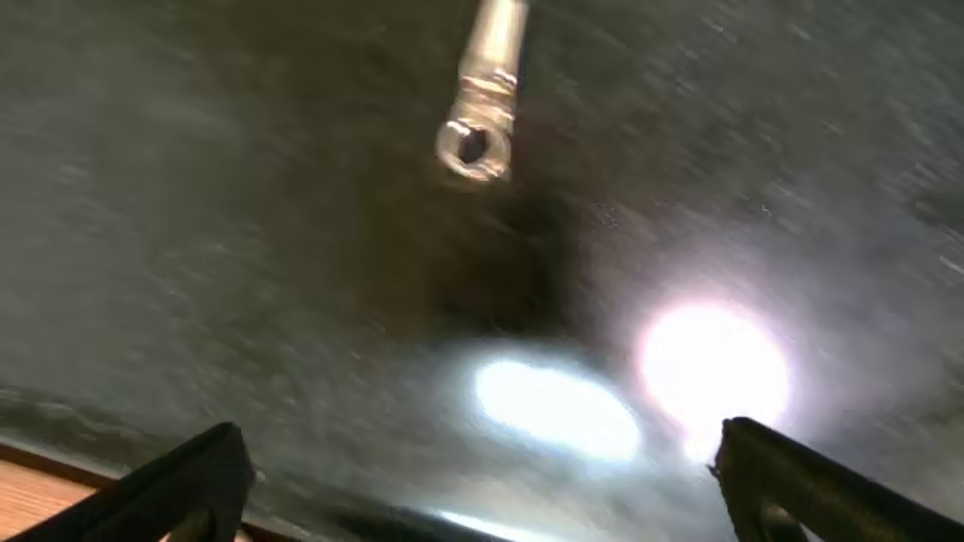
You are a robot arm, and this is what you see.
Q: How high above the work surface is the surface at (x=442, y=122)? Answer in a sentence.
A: It's 0.0 centimetres up.
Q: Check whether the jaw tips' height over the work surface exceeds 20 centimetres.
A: no
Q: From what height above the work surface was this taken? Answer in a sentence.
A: The camera is at 18.1 centimetres.
